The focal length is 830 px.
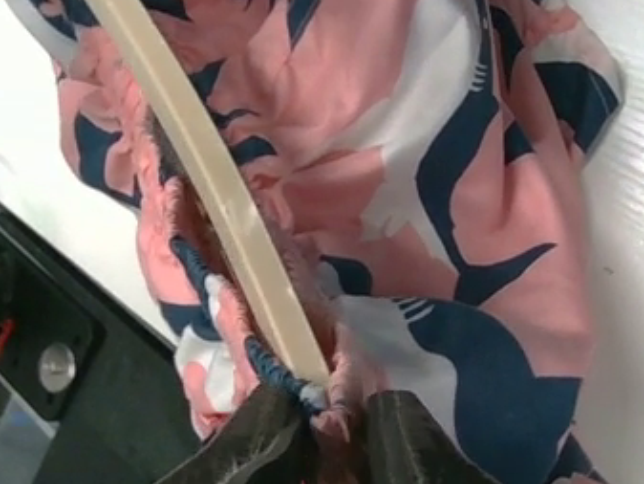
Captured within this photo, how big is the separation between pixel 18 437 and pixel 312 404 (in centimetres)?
43.4

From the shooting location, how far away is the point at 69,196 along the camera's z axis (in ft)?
1.719

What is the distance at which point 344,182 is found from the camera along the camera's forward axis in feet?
0.895

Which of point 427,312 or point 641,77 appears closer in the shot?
point 427,312

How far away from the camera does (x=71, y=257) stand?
515 millimetres

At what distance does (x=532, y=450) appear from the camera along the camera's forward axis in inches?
9.82

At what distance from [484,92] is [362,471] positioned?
18.8 cm

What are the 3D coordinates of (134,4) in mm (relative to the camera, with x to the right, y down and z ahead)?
(-40, -51, 183)

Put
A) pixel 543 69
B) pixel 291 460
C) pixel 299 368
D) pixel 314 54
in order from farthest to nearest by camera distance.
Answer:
pixel 543 69 → pixel 314 54 → pixel 299 368 → pixel 291 460

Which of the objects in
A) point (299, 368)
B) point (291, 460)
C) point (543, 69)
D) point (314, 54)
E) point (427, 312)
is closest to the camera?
point (291, 460)

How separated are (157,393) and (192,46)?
8.45 inches

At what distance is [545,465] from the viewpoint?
0.829 feet

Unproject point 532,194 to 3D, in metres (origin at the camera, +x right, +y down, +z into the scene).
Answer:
(0.077, -0.017, 0.299)

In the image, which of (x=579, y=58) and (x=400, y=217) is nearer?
(x=400, y=217)

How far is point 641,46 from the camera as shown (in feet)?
1.119

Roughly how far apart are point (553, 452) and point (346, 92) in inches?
5.41

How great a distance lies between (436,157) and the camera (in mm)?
283

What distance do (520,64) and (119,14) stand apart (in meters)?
0.191

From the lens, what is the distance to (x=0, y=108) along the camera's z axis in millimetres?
577

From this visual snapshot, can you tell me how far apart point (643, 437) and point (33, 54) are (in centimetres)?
45.2

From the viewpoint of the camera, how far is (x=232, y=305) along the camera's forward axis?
159 mm

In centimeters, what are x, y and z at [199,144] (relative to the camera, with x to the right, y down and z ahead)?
(-2.3, -1.9, 16.3)

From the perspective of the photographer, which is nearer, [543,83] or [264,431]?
[264,431]
